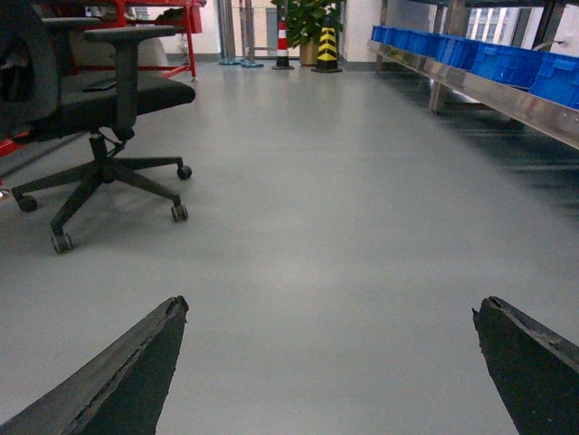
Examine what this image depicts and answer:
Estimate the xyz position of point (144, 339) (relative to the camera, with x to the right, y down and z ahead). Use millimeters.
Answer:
(-34, 26, 82)

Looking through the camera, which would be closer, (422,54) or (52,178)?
(52,178)

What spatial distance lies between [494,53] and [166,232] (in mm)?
1608

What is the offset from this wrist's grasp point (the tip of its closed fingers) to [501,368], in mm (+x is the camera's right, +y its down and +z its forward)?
(42, 12, -13)

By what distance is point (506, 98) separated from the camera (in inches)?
58.91

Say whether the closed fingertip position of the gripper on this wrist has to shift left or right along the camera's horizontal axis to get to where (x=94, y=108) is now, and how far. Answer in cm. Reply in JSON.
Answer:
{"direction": "left", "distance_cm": 58.2}

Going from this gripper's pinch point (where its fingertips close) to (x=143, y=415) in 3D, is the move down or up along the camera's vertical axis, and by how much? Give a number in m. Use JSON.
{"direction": "down", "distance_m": 0.020}

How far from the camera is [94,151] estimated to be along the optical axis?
1301 millimetres

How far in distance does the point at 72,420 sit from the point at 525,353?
0.298ft

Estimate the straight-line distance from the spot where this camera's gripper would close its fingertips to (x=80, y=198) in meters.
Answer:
1.32

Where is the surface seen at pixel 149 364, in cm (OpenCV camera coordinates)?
(-3.3, 3.2, 8.3)

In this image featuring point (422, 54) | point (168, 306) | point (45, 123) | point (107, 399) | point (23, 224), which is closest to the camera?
point (107, 399)

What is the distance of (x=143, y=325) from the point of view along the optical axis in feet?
0.28

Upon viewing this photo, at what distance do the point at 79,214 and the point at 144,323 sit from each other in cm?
145.6

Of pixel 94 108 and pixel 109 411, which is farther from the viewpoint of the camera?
pixel 94 108

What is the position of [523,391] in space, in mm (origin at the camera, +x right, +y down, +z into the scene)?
(52, 38, 81)

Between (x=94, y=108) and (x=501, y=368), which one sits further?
(x=94, y=108)

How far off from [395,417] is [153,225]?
969 mm

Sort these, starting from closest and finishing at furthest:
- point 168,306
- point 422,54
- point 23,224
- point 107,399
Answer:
point 107,399 < point 168,306 < point 23,224 < point 422,54

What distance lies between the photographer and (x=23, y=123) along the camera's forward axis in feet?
3.59

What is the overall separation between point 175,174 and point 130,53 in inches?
26.86

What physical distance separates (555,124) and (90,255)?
1.58 metres

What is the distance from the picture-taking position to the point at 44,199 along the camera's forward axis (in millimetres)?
1435

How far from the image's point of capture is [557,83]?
1.30m

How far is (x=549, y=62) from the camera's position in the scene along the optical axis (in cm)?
133.9

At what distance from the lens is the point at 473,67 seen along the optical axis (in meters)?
1.78

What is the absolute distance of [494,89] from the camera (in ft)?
5.18
